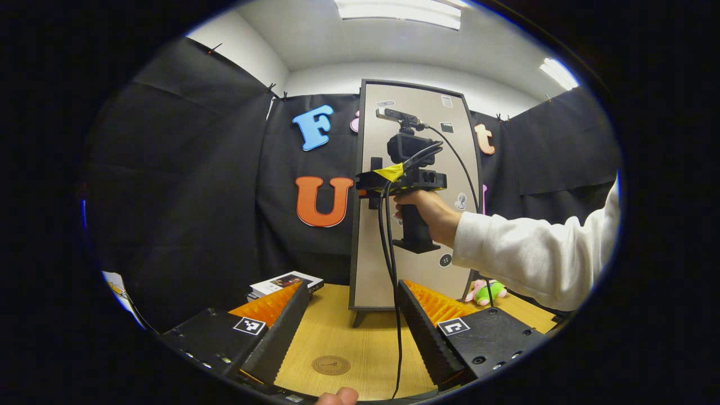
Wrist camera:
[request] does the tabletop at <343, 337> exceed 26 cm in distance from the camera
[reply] Yes.
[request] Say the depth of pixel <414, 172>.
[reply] 28.0 cm.
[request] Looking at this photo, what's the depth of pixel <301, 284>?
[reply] 14.1 cm.
